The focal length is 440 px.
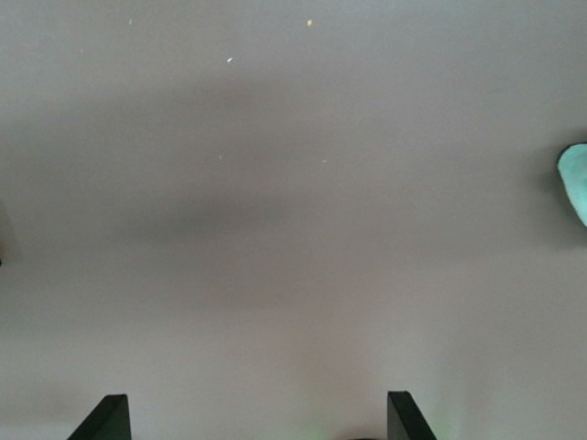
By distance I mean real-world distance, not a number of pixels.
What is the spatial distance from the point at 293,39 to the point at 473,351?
1.441 ft

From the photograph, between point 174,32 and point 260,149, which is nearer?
point 174,32

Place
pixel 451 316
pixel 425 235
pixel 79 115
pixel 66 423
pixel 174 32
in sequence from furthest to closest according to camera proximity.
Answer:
pixel 66 423, pixel 451 316, pixel 425 235, pixel 79 115, pixel 174 32

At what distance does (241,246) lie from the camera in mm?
510

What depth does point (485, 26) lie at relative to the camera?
1.356 feet

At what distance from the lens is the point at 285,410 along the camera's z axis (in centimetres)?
61.4

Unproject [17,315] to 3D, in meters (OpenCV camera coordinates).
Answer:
(-0.361, 0.124, 0.557)

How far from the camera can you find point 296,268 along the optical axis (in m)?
0.521

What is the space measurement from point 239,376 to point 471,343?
0.311 m

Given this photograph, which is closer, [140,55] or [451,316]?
[140,55]

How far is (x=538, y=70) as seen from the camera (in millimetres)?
427

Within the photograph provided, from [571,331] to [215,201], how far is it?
18.63 inches

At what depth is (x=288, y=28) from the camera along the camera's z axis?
418 millimetres

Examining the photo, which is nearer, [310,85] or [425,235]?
[310,85]

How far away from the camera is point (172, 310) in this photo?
54.9 centimetres

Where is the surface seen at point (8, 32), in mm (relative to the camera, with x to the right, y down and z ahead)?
(-274, -180, 423)

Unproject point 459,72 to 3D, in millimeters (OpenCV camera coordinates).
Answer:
(161, -142, 430)

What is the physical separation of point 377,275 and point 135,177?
0.980ft

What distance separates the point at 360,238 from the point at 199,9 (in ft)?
0.937

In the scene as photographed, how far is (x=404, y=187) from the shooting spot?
47.7 centimetres

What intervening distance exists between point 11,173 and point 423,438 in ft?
1.691

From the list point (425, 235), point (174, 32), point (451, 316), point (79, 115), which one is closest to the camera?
point (174, 32)

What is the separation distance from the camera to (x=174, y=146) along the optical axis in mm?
465
